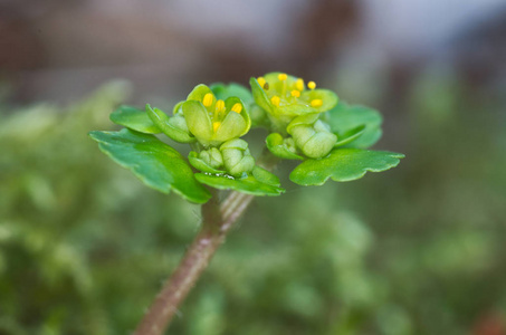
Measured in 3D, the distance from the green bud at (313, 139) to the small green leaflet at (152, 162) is 11 mm.
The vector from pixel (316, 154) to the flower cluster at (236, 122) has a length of 6 mm.
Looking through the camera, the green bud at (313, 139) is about 55 mm away.
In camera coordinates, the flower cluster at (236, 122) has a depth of 53 mm.
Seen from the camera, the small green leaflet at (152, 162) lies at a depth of 51 mm.
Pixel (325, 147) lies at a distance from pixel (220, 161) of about 7 mm.
